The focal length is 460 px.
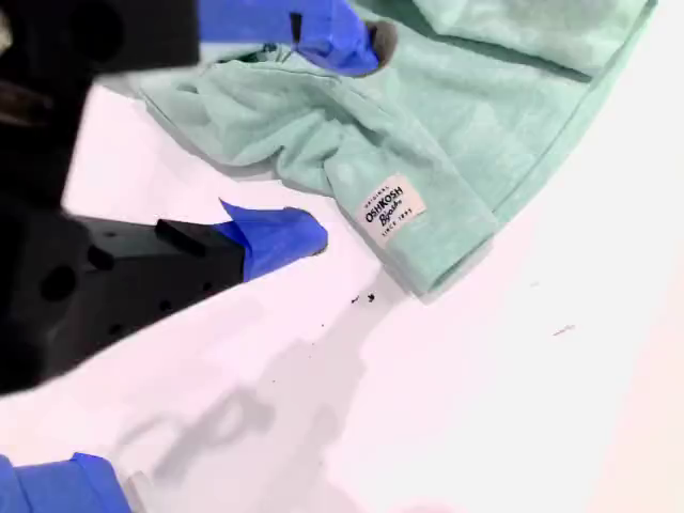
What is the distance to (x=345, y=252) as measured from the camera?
0.185 metres

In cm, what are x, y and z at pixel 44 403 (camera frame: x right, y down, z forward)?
(-14.3, 7.6, 21.0)

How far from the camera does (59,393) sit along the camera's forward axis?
0.686 feet

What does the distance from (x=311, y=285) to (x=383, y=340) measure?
1.51 inches

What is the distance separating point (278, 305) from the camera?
0.189m

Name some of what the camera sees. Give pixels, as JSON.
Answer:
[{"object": "white sewn label", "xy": [388, 208]}]

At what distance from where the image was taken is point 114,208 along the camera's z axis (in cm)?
22.4

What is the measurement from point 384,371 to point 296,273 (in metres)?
0.056

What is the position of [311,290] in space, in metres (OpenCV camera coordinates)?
(-0.022, 0.019, 0.186)

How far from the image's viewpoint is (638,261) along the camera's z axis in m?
0.153

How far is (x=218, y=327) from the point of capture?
195 millimetres

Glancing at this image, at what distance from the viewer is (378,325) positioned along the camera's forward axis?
175 mm

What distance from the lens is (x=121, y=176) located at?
0.756ft
